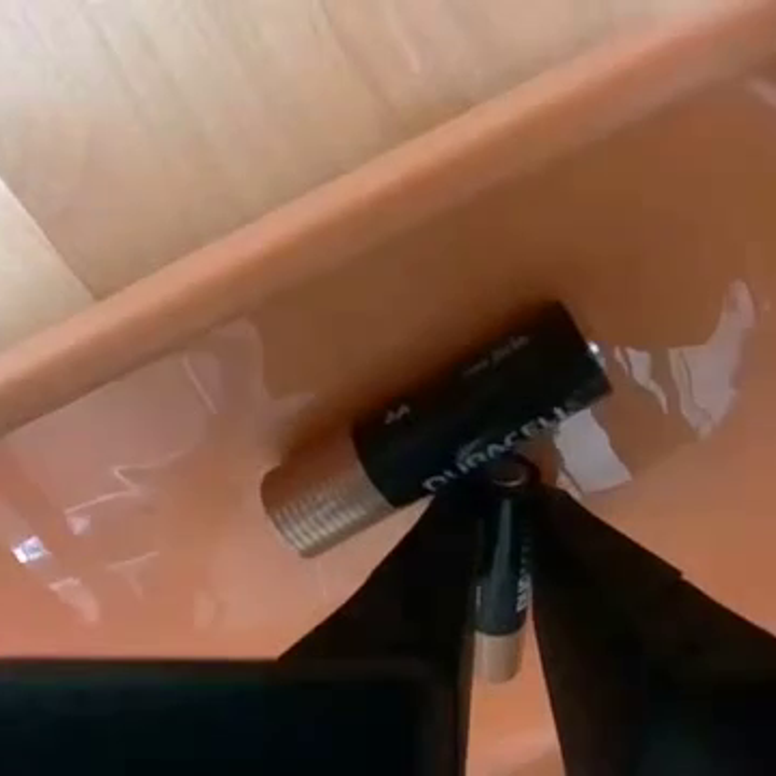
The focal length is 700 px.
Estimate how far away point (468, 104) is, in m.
0.08
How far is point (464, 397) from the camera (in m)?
0.09
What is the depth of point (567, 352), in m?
0.09
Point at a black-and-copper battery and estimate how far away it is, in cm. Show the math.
Location: (447, 440)
Endpoints: (409, 391), (458, 477)
Span in the image = √((458 - 409)² + (477 - 391)²) = 99 px
Physical span ≈ 1.3 cm
Depth = focal length · physical span / span in the image = 700 · 1.3 / 99 = 9.2 cm
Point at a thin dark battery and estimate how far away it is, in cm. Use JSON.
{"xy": [496, 580], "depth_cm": 10.4}
